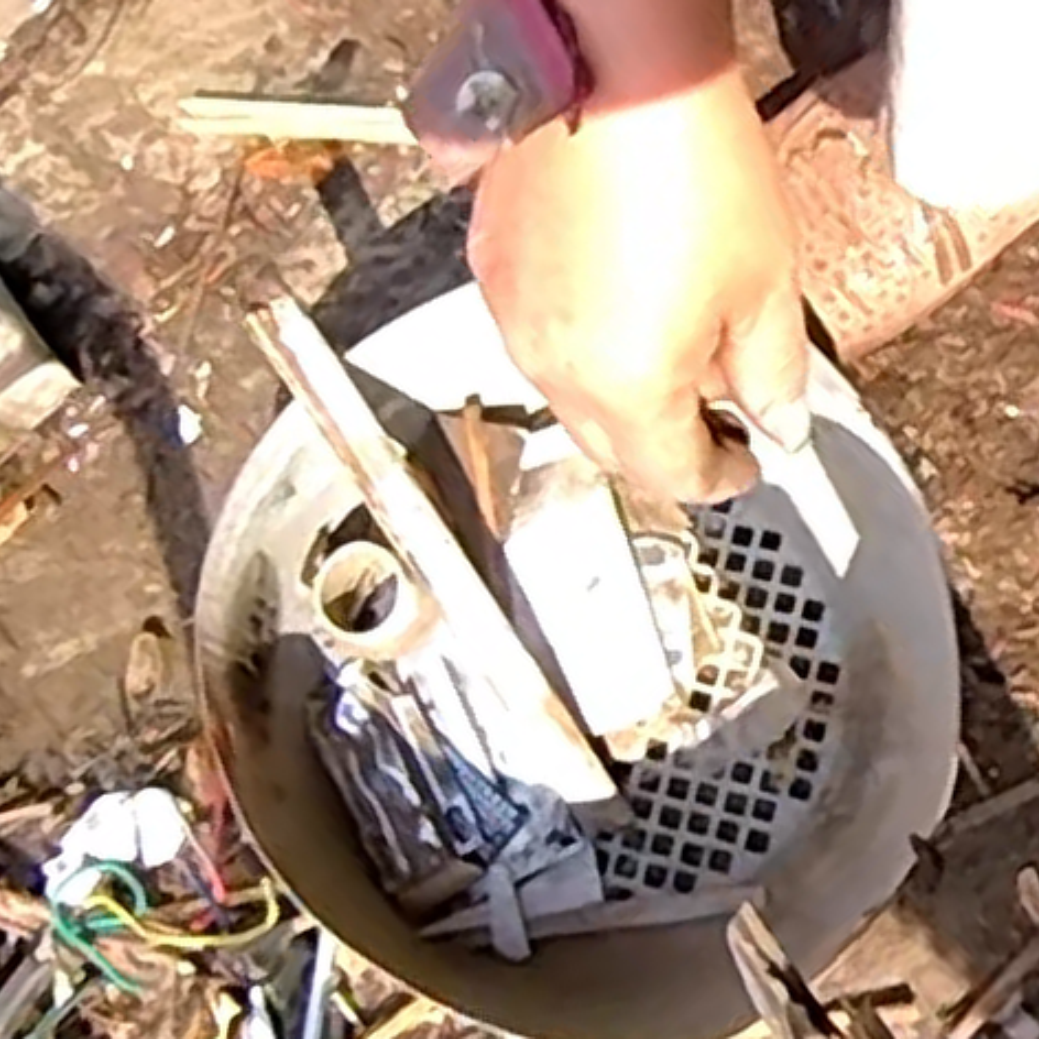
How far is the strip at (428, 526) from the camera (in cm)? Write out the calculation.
Opposite edges: (267, 301), (592, 806)
Actual span ≈ 18.6 cm
Span in the image = √((592 − 267)² + (806 − 301)²) = 601 px
Focal length ≈ 1490 px
Depth = focal length × actual span ÷ span in the image = 1490 × 18.6 ÷ 601 = 46.1 cm
